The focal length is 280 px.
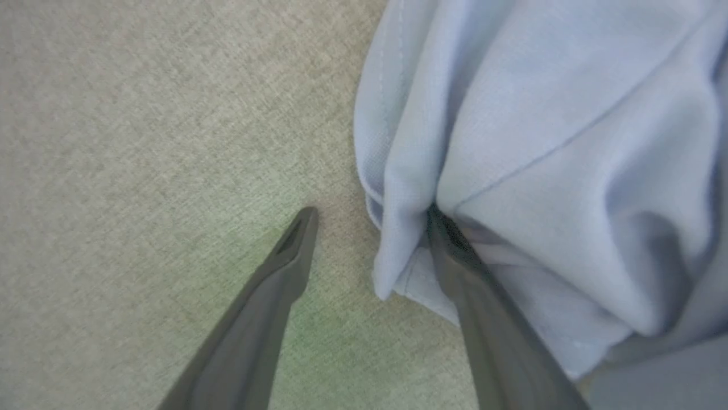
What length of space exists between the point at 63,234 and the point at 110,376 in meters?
0.063

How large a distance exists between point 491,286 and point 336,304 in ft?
0.191

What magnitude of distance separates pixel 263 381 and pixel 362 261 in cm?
5.1

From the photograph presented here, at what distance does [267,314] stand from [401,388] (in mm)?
70

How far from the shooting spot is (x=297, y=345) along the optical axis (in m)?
0.106

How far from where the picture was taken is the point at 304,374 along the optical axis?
106 mm

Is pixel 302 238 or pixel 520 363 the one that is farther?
pixel 302 238

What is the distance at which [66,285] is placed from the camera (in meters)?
0.103

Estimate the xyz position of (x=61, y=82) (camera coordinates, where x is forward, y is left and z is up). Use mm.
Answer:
(93, 109, 40)

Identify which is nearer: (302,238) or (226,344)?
(226,344)

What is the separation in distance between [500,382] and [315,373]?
76 mm

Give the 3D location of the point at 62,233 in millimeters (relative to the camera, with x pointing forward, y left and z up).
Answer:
(100, 115, -15)

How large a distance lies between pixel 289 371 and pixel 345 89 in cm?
10.8

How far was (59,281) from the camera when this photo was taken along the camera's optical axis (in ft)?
0.344

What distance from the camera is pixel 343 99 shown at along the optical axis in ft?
0.308

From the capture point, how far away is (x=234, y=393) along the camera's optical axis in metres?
0.051

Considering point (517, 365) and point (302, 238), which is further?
point (302, 238)

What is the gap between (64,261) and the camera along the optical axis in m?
0.101

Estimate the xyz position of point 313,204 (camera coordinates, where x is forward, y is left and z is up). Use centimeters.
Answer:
(10.1, 1.8, -0.4)

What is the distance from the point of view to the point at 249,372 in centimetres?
5.6

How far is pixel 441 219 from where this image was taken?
3.67 inches
